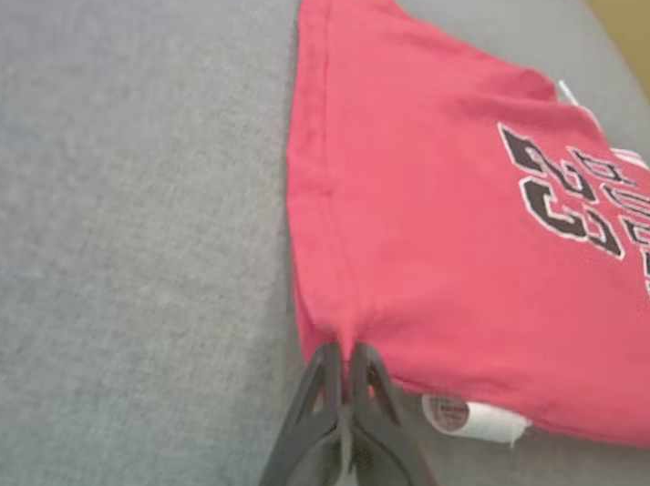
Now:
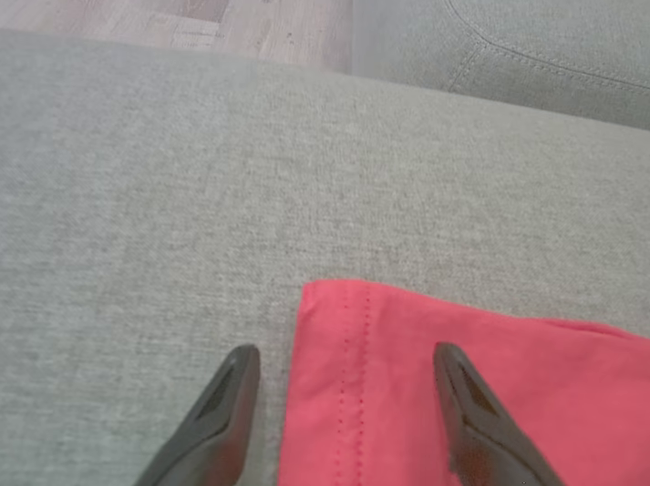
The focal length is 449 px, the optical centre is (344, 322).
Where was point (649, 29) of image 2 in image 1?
[530, 50]
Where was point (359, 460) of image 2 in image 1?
[338, 66]
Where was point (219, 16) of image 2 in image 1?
out of view
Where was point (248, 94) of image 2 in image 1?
out of view
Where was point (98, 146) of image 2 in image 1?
out of view
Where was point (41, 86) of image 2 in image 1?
out of view
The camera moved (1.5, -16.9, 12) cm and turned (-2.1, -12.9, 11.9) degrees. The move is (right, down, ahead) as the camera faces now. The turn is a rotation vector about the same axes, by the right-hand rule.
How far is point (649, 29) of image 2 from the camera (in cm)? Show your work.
In image 1: (530, 50)
Lens distortion: too large to triangulate
Depth ≈ 36.4 cm
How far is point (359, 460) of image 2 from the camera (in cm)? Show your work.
In image 1: (338, 66)
Lens distortion: small
Corrected for the turn = (338, 66) rotated by (2.1, 12.9, -11.9) degrees = (384, 38)
Disparity in y = 38 - 460 = -422 px
Pixels from centre = 38 - 322 = -284 px
Depth = (focal length * move down - pixels from centre * move ahead) / disparity = (449 * (-16.9) - (-284) * 12) / (-422) = (-7588.1 - (-3408)) / (-422) = -4180.1 / (-422) = 9.9 cm
